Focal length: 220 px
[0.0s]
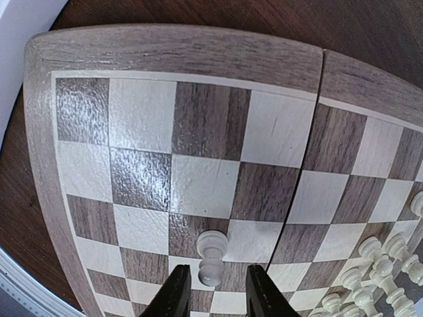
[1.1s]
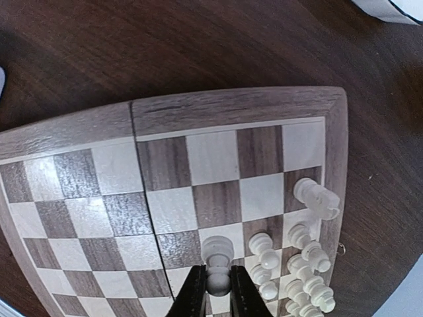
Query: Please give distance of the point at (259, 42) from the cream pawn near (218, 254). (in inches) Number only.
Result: 5.5
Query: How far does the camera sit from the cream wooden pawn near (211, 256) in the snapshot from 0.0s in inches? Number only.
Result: 3.8
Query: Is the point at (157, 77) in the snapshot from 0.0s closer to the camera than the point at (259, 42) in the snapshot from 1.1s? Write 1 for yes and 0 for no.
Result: 1
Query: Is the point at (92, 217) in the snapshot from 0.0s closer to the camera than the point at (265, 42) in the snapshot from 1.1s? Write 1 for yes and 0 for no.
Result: 1
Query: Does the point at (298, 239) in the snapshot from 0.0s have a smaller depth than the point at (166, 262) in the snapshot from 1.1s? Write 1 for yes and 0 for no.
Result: 1
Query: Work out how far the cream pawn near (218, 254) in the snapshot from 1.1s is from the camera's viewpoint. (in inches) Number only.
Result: 3.8
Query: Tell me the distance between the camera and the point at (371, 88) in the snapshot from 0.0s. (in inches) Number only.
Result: 3.3
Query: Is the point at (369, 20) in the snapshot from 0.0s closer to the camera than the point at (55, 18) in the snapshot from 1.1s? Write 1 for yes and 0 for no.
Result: 1
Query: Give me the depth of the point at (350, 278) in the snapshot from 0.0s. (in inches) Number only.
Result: 4.8
